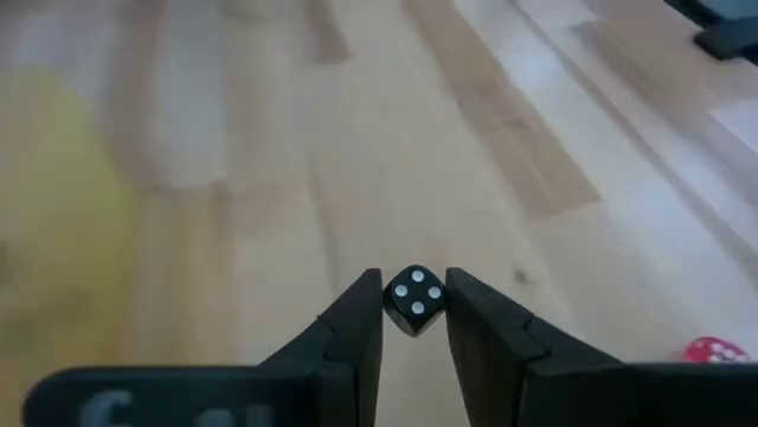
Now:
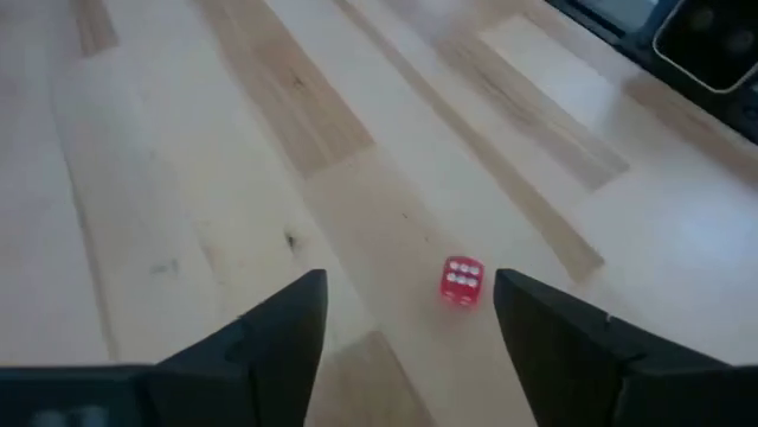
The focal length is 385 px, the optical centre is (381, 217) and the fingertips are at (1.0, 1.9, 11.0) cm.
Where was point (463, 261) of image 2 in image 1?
[728, 346]
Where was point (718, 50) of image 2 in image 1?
out of view
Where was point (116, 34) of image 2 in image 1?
[347, 46]
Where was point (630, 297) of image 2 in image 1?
out of view
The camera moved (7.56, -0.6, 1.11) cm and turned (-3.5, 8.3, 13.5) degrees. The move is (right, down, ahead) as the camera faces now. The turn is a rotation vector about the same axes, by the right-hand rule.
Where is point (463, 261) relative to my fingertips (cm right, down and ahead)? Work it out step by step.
Same point in image 1: (728, 346)
Lens distortion: small
Without the rotation = (728, 346) rotated by (3.5, -8.3, -13.5) degrees = (650, 240)
Disparity in x = 650 − 463 = 187 px
Pixels from centre = 650 − 381 = 269 px
Depth = (focal length × move right − pixels from centre × move ahead) / disparity = (385 × 7.56 − 269 × 1.11) / 187 = (2910.6 − 298.59) / 187 = 2612.01 / 187 = 14.0 cm
Right of the camera = (x − centre x) × depth / focal length = (463 − 381) × 14.0 / 385 = 3.0 cm
Down from the camera = (y − centre y) × depth / focal length = (261 − 217) × 14.0 / 385 = 1.6 cm
From the fingertips = (right, down, depth) − fingertips = (3.0, 1.6, 14.0) − (1.0, 1.9, 11.0) = (2.0, -0.3, 3.0) cm
Between the fingers? no
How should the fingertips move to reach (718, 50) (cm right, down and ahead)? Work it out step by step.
Same point in image 1: out of view, so can't triangulate
Depth ≈ 17.0 cm
Right of the camera ≈ 15.1 cm
Down from the camera ≈ -7.4 cm
From the fingertips = (right, down, depth) − fingertips = (15.1, -7.4, 17.0) − (1.0, 1.9, 11.0) = (14.1, -9.3, 6.0) cm
Between the fingers? no
